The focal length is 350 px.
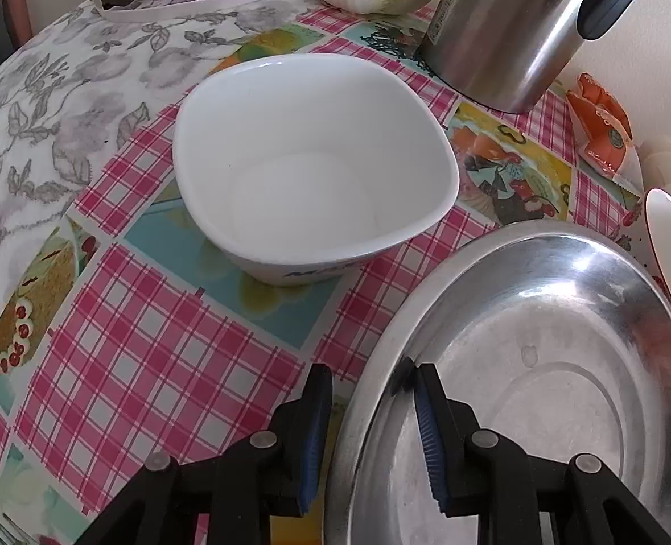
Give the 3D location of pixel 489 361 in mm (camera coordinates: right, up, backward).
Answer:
(66, -38, -136)

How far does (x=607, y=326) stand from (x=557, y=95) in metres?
0.297

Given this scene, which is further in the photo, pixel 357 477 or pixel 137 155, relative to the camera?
pixel 137 155

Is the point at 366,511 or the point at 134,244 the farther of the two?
the point at 134,244

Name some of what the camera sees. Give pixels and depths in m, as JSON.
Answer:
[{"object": "white square bowl", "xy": [315, 173], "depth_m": 0.189}, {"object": "steel jug", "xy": [521, 2], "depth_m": 0.169}]

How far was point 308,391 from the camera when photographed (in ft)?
0.326

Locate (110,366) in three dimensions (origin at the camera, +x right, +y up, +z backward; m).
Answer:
(-0.108, -0.043, -0.137)

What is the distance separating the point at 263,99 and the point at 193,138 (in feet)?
0.155

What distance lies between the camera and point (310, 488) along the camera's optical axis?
0.073 meters

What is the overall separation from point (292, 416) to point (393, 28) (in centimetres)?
35.2

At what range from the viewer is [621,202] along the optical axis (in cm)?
24.4

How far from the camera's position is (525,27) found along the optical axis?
18.4cm

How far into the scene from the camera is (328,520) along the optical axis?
8.0 cm

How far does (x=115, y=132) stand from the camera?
187 millimetres

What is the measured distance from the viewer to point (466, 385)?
13.0 cm

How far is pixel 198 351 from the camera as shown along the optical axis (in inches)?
5.82

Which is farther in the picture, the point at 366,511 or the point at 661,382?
the point at 661,382

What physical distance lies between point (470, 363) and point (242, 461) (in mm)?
101
